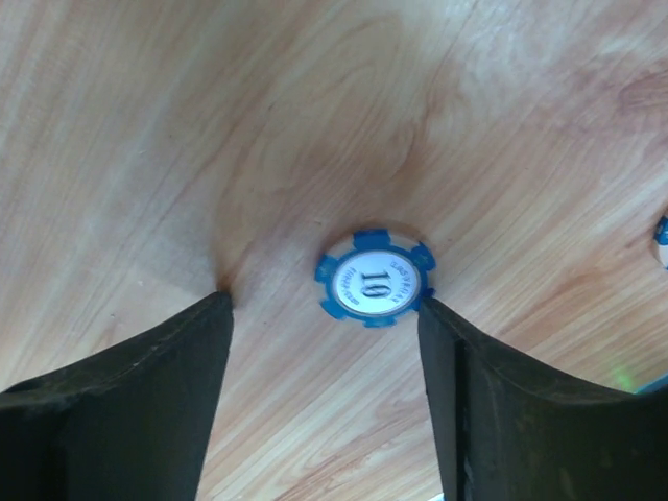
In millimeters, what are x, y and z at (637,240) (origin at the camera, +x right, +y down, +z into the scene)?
(95, -3, 137)

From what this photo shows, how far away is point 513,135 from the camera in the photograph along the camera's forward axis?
0.12 m

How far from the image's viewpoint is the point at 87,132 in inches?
4.53

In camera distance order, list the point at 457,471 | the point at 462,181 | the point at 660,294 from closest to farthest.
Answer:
the point at 457,471, the point at 462,181, the point at 660,294

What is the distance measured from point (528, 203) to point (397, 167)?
1.61 inches

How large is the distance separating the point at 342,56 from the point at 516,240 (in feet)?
0.25

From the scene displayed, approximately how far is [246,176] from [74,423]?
75mm

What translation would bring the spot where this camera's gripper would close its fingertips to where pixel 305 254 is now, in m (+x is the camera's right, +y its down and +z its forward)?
(-0.005, -0.016, -0.010)

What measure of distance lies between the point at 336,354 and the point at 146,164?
94 mm

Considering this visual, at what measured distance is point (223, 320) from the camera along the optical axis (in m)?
0.14

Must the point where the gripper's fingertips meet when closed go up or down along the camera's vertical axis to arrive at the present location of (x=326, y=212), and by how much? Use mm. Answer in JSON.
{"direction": "up", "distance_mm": 28}

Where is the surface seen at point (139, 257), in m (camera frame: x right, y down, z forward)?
(-0.060, 0.002, 0.139)

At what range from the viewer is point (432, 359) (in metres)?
0.12

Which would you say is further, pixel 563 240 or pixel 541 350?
pixel 541 350

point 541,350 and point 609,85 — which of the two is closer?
point 609,85

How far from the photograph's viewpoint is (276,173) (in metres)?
0.12

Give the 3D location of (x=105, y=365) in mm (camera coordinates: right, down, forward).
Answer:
(-44, 22, 86)

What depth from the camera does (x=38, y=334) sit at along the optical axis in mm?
160

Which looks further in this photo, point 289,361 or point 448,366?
point 289,361

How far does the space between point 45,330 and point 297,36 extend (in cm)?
13.4

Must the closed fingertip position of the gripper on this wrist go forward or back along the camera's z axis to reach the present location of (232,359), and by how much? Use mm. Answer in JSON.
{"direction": "forward", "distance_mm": 20}

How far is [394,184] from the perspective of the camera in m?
0.12

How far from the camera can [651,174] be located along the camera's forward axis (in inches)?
4.86

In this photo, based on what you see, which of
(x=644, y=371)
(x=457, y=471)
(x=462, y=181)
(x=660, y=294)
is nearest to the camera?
(x=457, y=471)

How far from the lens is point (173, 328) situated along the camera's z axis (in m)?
0.11

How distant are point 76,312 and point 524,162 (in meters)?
0.15

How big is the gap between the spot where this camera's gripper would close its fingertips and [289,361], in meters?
0.04
